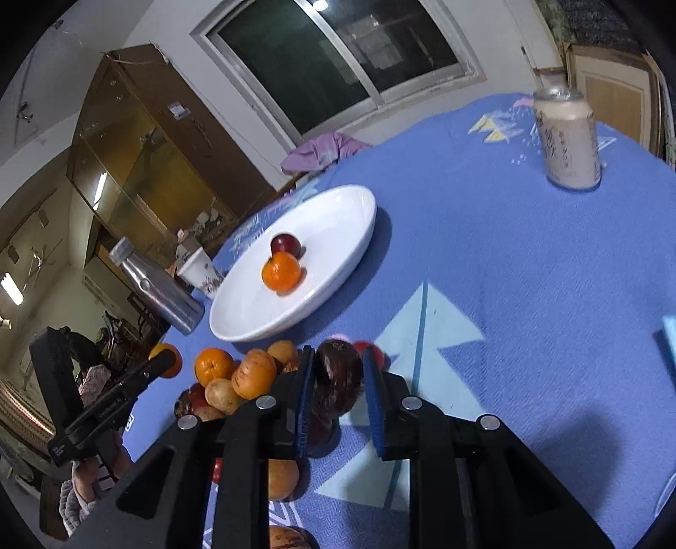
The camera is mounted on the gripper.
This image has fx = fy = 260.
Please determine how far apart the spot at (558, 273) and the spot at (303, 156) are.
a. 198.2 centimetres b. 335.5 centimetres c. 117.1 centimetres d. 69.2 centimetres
c. 117.1 centimetres
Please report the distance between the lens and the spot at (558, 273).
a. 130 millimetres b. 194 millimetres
a. 130 millimetres
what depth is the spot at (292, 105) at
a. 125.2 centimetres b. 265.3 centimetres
a. 125.2 centimetres
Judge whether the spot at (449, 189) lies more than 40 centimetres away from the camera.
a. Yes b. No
b. No
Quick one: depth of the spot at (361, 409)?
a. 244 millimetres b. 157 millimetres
b. 157 millimetres
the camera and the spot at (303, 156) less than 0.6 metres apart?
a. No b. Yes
a. No
